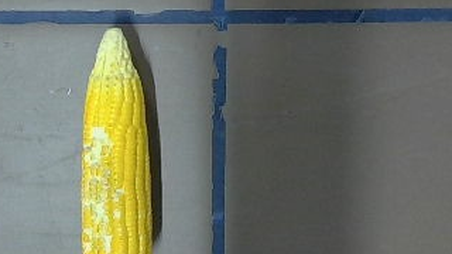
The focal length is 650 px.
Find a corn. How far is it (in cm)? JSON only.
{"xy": [115, 134], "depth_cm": 45.6}
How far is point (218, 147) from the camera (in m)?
0.50
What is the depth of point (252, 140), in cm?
49.7
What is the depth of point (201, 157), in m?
0.50
